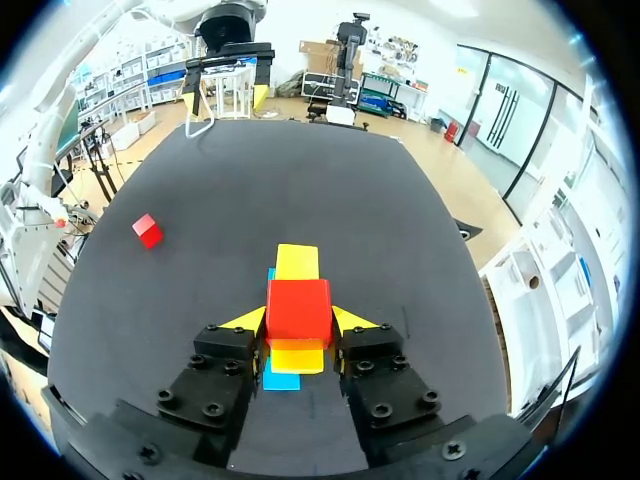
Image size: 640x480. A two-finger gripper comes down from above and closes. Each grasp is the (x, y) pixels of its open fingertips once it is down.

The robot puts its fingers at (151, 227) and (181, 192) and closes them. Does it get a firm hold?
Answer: No

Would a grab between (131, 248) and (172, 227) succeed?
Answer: Yes

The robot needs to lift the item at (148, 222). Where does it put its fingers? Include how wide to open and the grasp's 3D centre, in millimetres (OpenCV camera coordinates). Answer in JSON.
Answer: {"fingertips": [[130, 250], [170, 220]], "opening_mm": 75, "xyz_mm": [-219, 3, 236]}

